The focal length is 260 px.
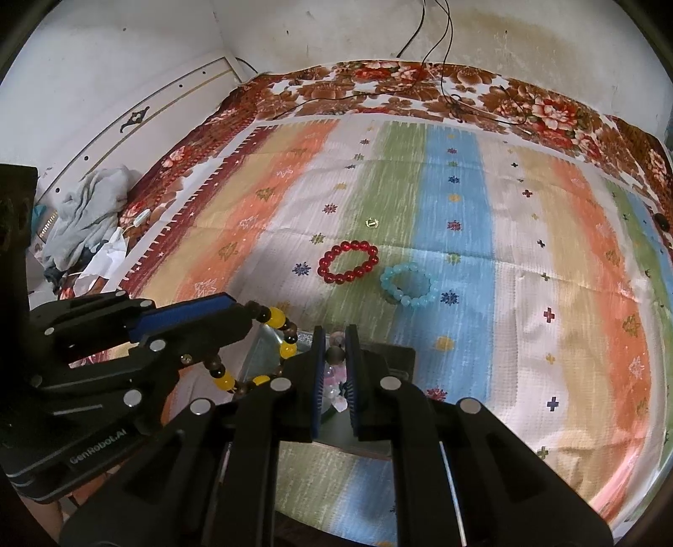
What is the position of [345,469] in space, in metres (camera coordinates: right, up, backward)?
(0.008, -0.185, -0.190)

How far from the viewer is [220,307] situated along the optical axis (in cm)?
11.9

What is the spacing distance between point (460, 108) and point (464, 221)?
49.7 cm

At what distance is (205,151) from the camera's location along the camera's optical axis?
0.629 m

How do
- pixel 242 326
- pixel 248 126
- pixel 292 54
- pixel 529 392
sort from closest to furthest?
1. pixel 242 326
2. pixel 529 392
3. pixel 248 126
4. pixel 292 54

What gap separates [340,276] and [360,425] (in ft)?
0.851

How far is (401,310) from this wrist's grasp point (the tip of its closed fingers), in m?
0.171

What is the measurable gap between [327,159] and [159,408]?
1.647 ft

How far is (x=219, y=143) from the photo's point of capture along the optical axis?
0.641 metres

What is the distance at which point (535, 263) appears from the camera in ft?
0.919

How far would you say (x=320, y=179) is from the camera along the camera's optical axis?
1.460 feet

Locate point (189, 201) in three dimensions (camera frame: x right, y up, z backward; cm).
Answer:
(-32.7, 15.8, -49.5)

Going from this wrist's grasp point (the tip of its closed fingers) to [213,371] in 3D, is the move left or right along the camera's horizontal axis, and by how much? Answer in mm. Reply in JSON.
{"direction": "left", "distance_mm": 69}

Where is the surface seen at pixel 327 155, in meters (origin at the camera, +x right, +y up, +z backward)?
(-0.019, 0.237, -0.490)

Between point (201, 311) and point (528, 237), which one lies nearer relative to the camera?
point (201, 311)

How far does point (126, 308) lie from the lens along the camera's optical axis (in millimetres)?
99

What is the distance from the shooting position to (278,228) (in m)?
0.388

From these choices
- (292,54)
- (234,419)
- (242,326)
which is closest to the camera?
(234,419)

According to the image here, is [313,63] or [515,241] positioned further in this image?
[313,63]

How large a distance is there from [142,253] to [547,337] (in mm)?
680

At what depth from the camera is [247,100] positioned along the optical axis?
799 millimetres

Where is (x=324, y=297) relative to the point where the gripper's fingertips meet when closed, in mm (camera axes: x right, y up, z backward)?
(-16, 7, -180)

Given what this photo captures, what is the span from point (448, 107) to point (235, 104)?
0.785 meters

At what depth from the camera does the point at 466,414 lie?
61 mm

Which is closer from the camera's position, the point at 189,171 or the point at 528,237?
the point at 528,237

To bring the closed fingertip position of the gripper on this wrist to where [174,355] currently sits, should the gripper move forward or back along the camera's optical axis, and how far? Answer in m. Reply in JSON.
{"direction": "back", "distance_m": 0.047}

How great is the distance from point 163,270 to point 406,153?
1.657 feet
